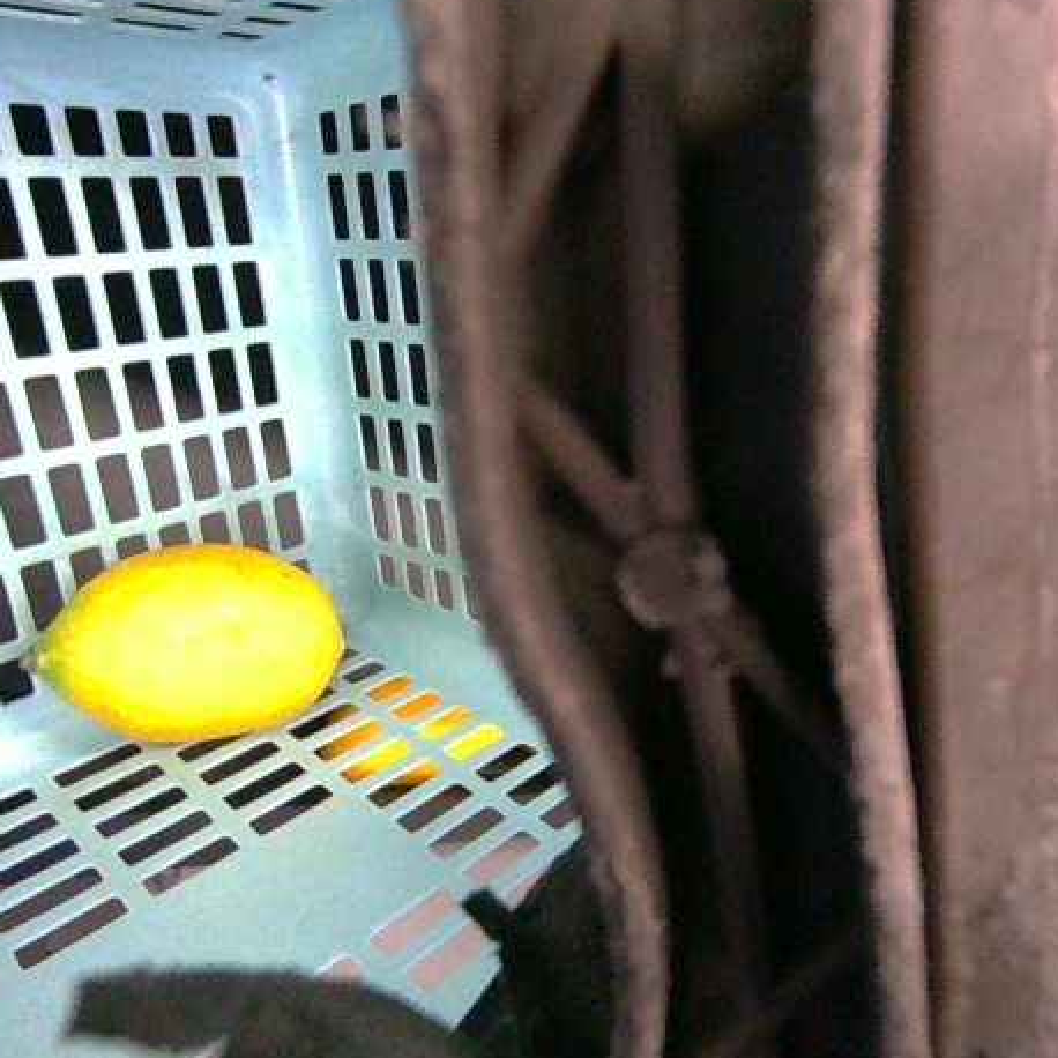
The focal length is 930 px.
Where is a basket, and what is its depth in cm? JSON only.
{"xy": [181, 352], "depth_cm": 29.7}
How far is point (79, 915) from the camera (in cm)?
23.4
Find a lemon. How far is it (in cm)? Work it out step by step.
Position in the image: (211, 641)
Opposite edges: (171, 548), (195, 738)
Size in the image = √((195 - 171)² + (738 - 548)²) = 192 px
True size ≈ 5.8 cm
Distance = focal length · true size / size in the image = 930 · 5.8 / 192 = 28.1 cm
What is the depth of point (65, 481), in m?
0.282
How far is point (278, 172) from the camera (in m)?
0.302
